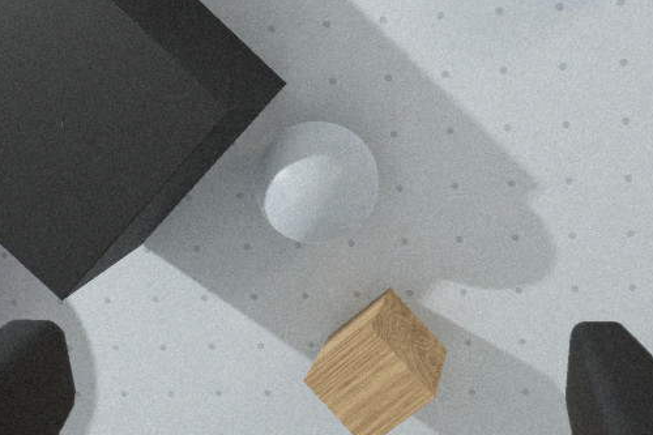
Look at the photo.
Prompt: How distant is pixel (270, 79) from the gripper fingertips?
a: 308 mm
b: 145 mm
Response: a

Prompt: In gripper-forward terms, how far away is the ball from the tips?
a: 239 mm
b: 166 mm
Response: a

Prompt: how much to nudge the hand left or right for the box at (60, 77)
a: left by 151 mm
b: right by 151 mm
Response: a

